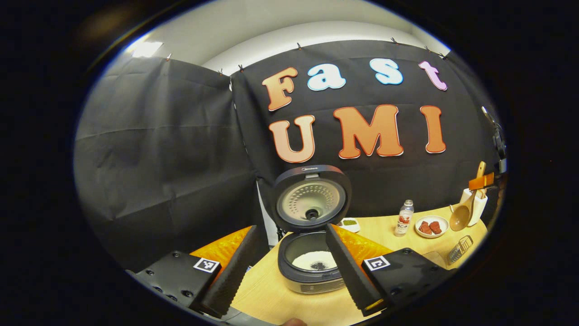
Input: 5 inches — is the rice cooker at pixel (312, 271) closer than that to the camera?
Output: Nope.
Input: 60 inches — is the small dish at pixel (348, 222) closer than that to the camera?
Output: Yep.
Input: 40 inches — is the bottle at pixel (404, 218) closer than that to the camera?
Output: Yep.
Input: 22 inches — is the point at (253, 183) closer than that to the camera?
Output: Nope.
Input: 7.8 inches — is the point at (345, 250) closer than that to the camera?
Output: Yep.
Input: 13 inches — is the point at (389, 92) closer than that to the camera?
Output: Nope.
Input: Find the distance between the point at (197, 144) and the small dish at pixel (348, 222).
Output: 39.3 inches.
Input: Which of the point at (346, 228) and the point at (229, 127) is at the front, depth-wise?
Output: The point at (346, 228).
